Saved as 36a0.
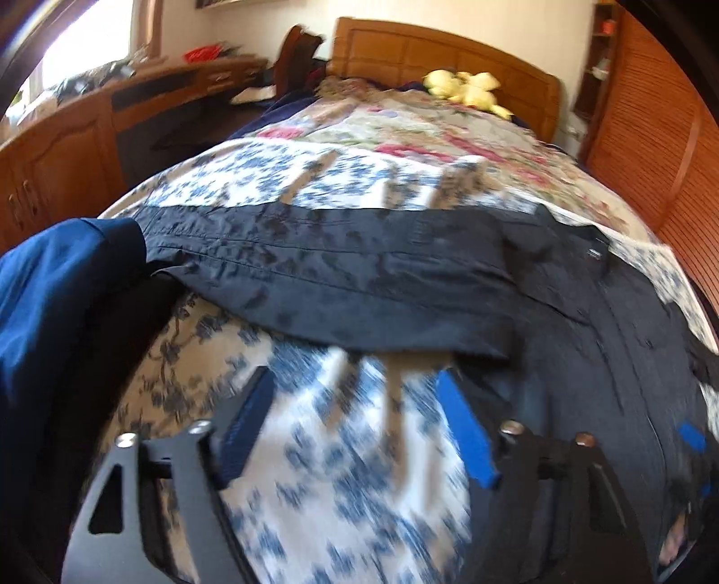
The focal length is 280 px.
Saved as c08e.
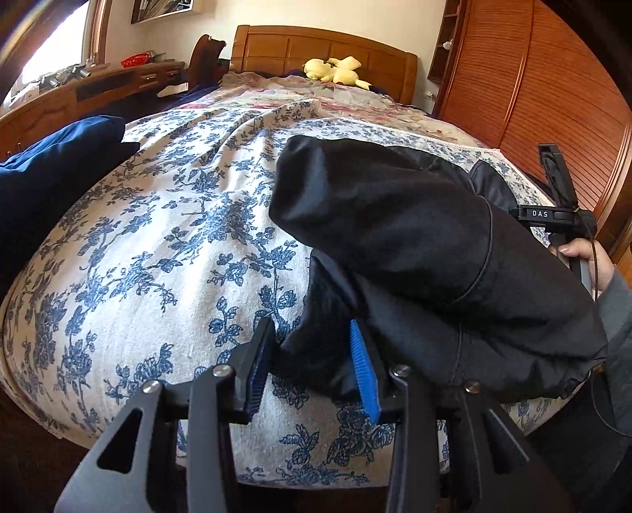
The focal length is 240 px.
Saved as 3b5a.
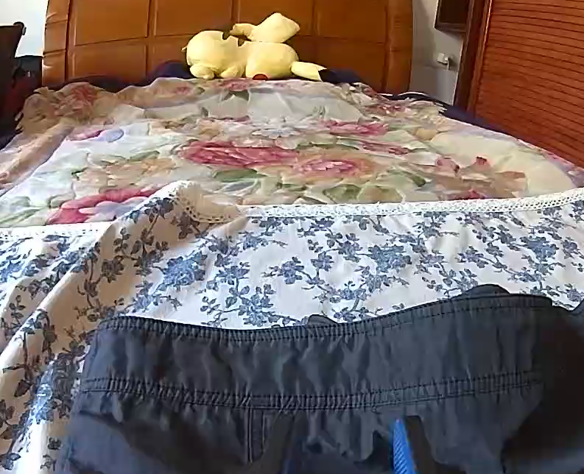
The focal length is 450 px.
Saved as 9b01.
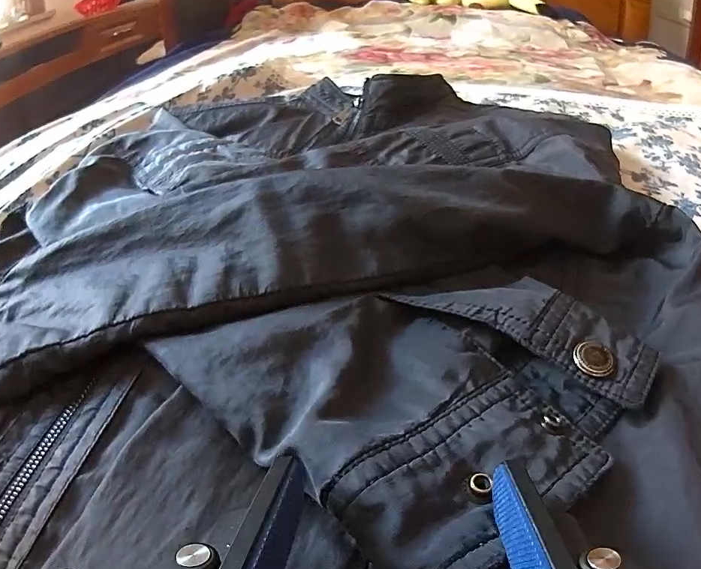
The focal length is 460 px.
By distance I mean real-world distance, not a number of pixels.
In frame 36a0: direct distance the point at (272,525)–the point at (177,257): 21.2 cm
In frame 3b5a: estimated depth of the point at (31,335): 31.2 cm
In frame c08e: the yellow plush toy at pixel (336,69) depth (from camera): 129.8 cm
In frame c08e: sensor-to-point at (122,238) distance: 15.7 cm
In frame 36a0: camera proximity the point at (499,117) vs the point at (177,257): the point at (177,257)
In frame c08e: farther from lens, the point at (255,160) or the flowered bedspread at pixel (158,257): the point at (255,160)
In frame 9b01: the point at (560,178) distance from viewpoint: 21.1 cm
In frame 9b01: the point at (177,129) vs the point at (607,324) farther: the point at (177,129)
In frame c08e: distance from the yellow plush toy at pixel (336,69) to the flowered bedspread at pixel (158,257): 179.2 cm
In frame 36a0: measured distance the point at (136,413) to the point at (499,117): 163.9 cm
